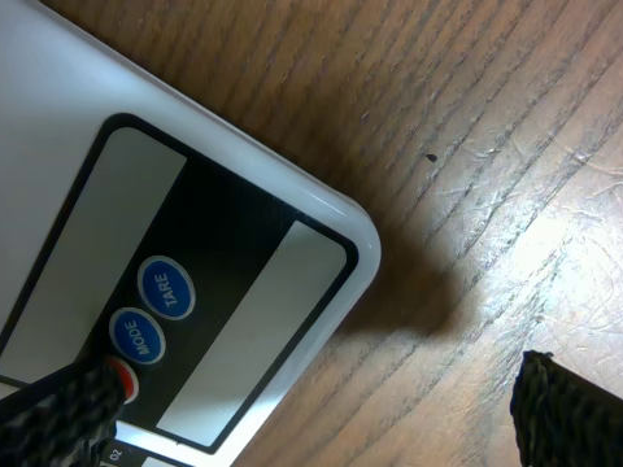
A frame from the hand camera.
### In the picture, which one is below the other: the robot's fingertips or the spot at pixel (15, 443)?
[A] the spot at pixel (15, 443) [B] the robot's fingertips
[A] the spot at pixel (15, 443)

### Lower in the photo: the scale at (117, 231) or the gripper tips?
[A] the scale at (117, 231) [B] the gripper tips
[B] the gripper tips

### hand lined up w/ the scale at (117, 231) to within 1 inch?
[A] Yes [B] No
[B] No

